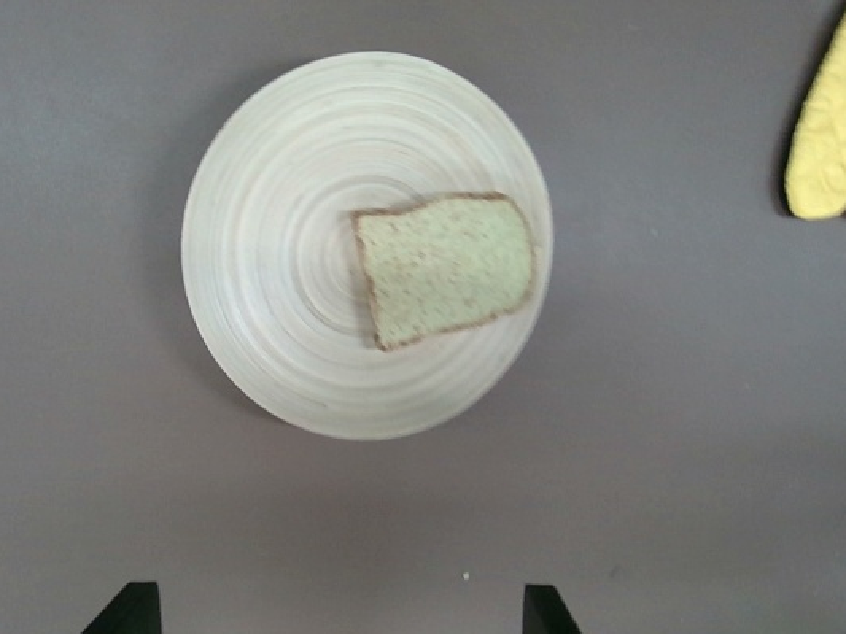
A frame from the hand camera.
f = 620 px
1. To avoid the bread located at (447,261), does the gripper go right or left?
a: right
b: left
b: left
2. Tell me the move, in the camera's own directions (left/right, up/down, forward/back), that brings the plate located at (355,131) to where the bread located at (447,261) is.
a: left: 75mm / up: 95mm / forward: 32mm
b: right: 75mm / down: 95mm / forward: 32mm
c: left: 75mm / down: 95mm / forward: 32mm
d: right: 75mm / up: 95mm / forward: 32mm
b: right: 75mm / down: 95mm / forward: 32mm
